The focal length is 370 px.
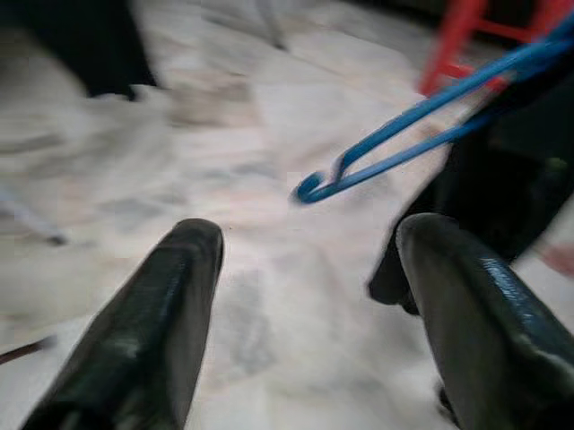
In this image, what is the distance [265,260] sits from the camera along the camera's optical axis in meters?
0.935

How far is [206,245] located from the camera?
0.083 metres

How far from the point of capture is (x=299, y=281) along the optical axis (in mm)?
907

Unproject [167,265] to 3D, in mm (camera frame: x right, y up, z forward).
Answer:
(-24, -10, 70)

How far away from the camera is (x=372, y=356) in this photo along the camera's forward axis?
2.728 ft

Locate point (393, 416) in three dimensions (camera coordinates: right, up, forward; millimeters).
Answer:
(222, -444, 784)

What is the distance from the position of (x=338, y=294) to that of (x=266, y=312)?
0.595 ft

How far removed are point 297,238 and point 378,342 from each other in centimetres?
32.4

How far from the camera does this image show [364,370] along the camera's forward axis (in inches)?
32.30

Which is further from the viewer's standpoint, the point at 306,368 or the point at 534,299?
the point at 306,368

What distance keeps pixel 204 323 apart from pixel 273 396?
0.809 metres

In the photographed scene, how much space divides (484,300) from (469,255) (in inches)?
0.46

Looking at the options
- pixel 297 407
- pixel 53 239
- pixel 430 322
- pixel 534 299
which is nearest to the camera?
pixel 534 299

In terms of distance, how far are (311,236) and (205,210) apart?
0.995 ft

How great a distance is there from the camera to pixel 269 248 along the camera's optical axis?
3.115 feet

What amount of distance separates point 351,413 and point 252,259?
42.3 cm

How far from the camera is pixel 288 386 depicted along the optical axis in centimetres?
80.5

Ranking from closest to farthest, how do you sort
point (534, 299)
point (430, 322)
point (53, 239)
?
1. point (534, 299)
2. point (430, 322)
3. point (53, 239)

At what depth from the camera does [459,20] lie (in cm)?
102.4

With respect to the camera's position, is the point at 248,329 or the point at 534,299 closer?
the point at 534,299

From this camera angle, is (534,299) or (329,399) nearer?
(534,299)

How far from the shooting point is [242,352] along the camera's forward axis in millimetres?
833

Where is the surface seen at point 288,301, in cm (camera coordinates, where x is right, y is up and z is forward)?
(-0.8, -21.6, 88.5)
